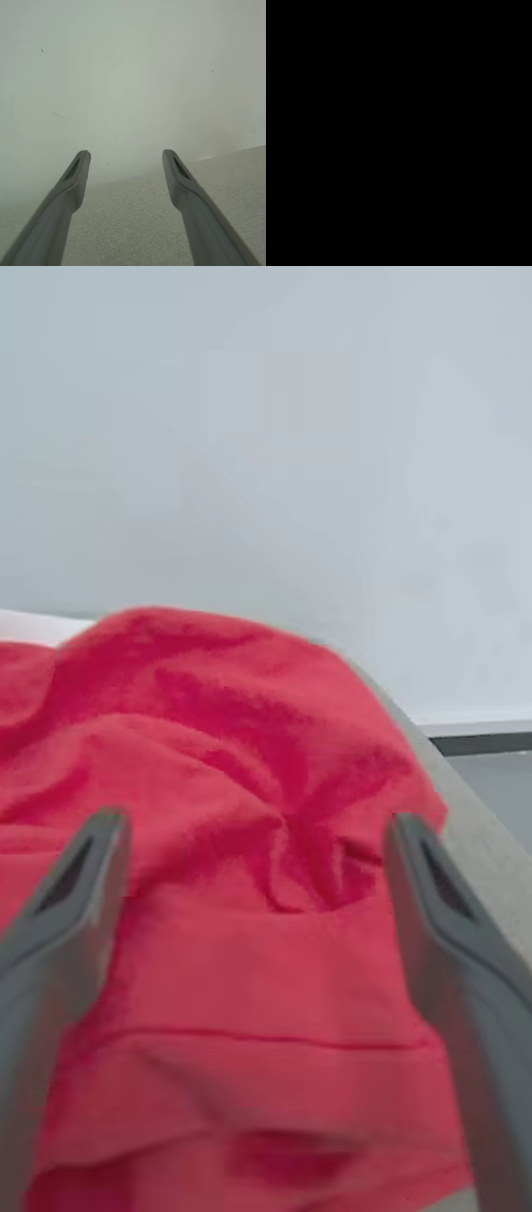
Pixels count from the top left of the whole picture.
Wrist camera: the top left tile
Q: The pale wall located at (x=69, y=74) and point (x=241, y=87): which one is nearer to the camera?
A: The pale wall located at (x=69, y=74).
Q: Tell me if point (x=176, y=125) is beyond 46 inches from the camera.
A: No.
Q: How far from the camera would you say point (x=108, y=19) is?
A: 0.462 meters.
